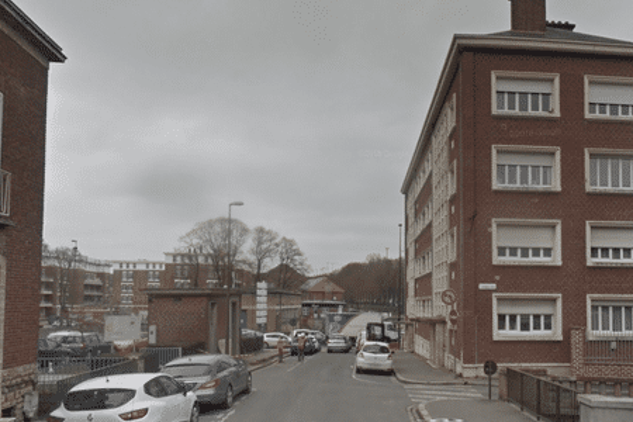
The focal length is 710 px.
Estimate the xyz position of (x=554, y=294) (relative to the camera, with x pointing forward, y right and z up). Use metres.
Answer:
(25.90, 8.82, -3.10)

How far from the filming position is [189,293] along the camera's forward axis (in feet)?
120

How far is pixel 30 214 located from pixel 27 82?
9.33ft

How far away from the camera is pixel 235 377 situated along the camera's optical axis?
1933cm

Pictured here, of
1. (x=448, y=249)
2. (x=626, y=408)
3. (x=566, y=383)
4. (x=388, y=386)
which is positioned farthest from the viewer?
(x=448, y=249)

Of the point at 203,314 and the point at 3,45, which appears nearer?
the point at 3,45

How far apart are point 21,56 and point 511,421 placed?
1278cm

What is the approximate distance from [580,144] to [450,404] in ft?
43.6

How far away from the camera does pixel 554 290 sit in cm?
2597

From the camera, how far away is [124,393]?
37.8ft

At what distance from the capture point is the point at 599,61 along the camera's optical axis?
26802 millimetres

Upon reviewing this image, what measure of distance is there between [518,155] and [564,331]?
6.78m

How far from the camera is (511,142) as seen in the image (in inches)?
1044

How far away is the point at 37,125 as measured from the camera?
52.4 feet

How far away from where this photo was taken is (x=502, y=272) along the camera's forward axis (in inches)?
1020

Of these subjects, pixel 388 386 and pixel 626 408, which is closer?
pixel 626 408

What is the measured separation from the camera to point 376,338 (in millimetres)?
53404

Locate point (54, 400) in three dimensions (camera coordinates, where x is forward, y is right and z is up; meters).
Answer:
(16.74, -6.07, -4.39)

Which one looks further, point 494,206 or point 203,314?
point 203,314

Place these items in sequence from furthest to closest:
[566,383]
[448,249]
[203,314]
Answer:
[203,314]
[448,249]
[566,383]

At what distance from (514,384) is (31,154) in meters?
12.5

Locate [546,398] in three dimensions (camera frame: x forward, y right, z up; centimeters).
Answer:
(1374, 451, -368)

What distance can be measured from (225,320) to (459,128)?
18.7m
